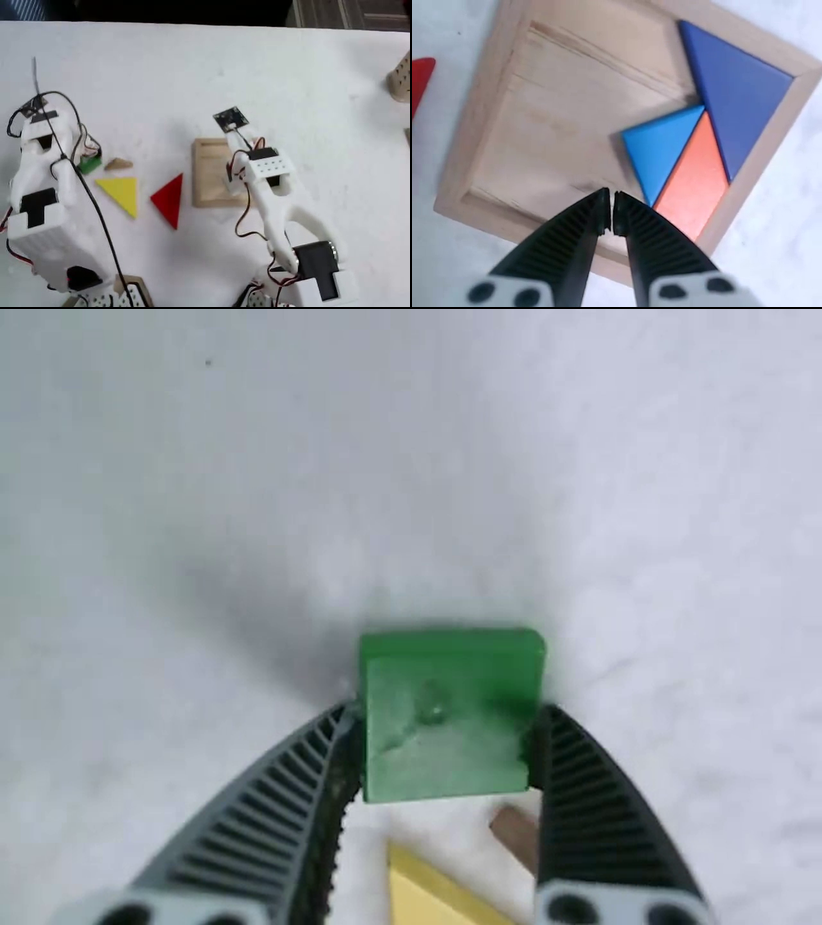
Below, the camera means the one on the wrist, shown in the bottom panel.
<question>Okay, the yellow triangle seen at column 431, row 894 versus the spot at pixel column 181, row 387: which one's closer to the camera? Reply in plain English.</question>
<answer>the spot at pixel column 181, row 387</answer>
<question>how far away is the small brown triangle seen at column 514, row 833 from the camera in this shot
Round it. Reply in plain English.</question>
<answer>Around 13 centimeters.</answer>
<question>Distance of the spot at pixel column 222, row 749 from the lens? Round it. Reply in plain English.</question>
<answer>I'd say 12 centimeters.</answer>
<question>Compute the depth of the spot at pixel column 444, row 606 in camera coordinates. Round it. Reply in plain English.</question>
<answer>About 11 centimeters from the camera.</answer>
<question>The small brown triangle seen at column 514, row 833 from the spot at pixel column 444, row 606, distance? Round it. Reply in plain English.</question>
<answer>roughly 5 centimeters</answer>
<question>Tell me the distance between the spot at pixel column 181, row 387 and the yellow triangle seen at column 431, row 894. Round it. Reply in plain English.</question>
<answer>Just about 11 centimeters.</answer>
